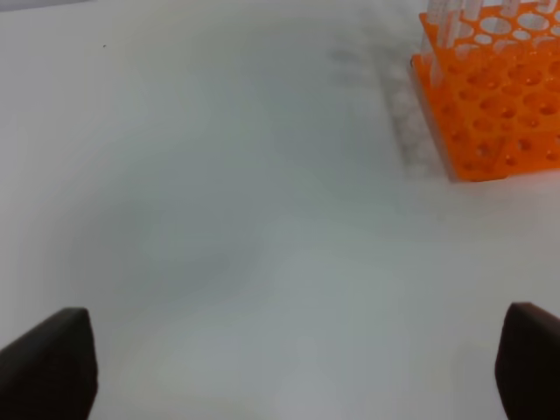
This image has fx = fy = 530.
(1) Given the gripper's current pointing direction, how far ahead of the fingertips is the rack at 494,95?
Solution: about 31 cm
